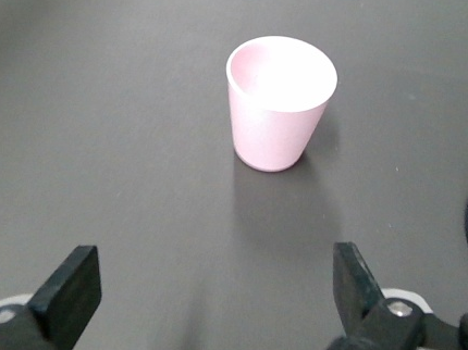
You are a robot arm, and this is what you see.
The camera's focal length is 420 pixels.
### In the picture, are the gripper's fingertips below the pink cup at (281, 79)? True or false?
true

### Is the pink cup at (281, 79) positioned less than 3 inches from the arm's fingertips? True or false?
false

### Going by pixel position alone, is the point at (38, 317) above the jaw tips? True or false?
false

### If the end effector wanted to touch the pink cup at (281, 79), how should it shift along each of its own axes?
1.5 inches to the right, 2.9 inches up, 6.7 inches forward

